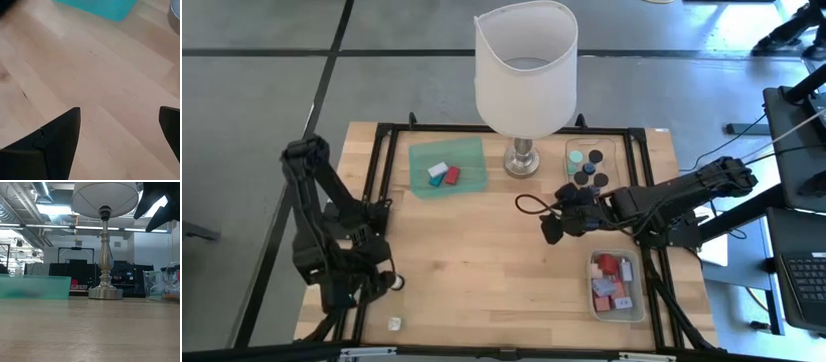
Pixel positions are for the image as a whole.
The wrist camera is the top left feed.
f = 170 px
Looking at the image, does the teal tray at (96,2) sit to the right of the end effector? no
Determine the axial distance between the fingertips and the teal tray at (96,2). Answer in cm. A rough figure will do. 27cm in the pointing direction.
